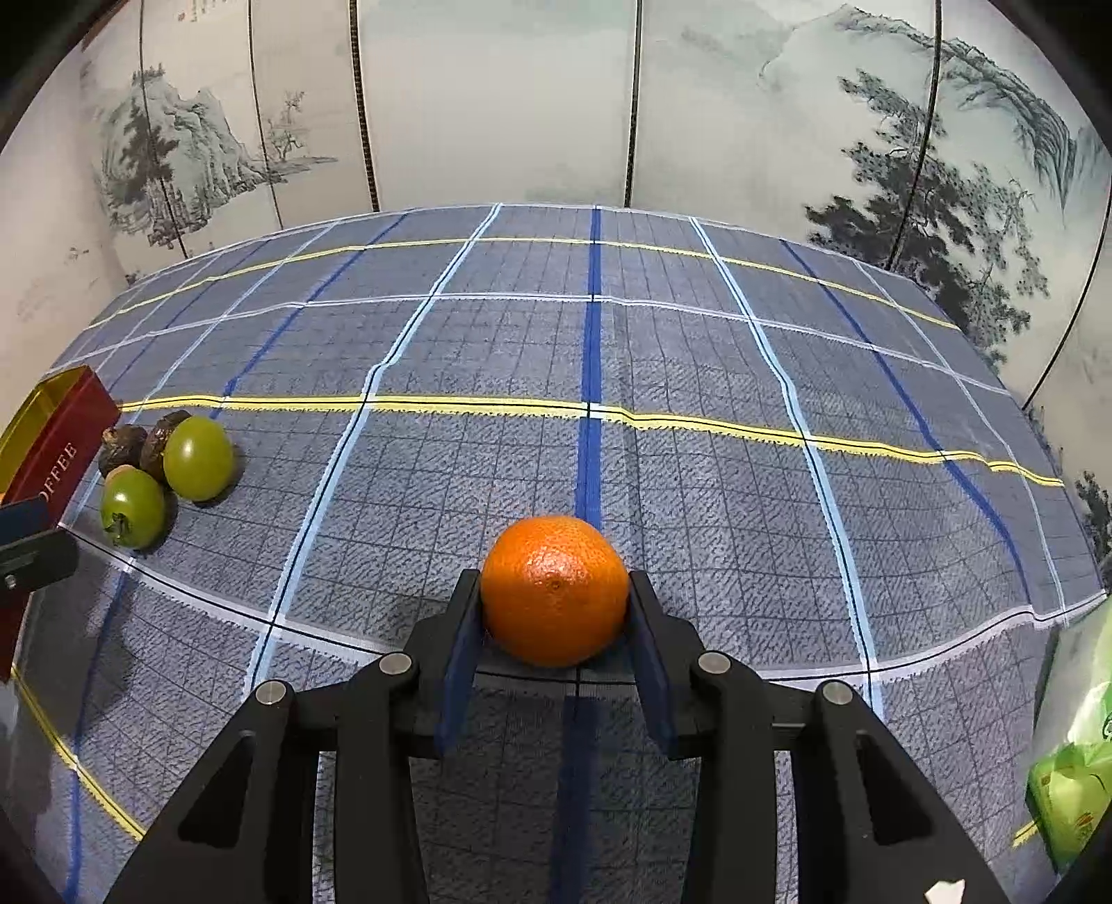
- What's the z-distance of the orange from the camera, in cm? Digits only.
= 9.6
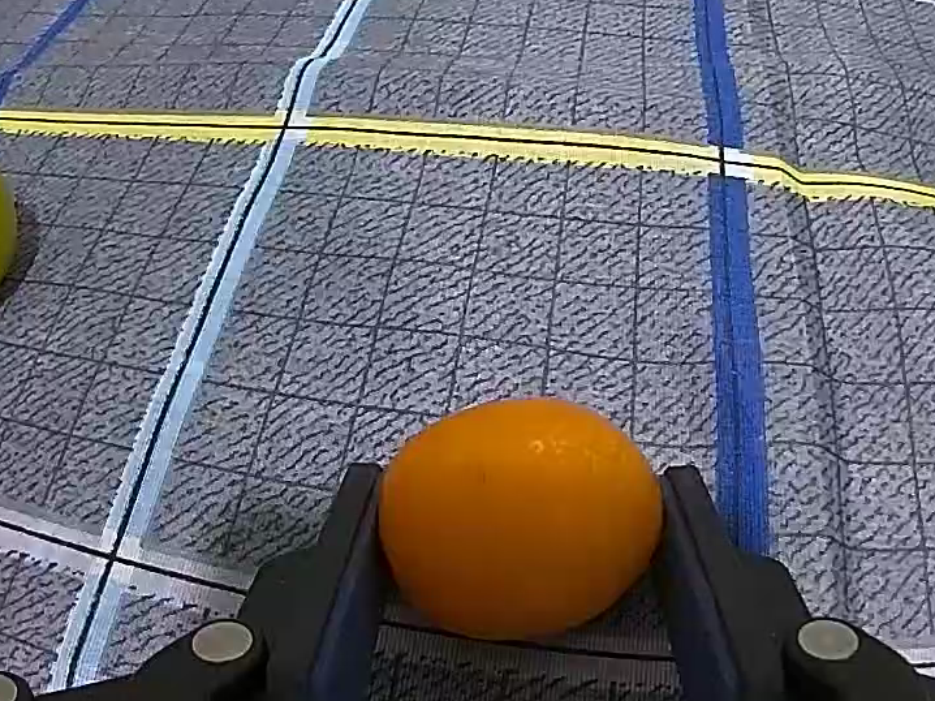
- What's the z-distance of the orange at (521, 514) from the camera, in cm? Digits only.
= 9.6
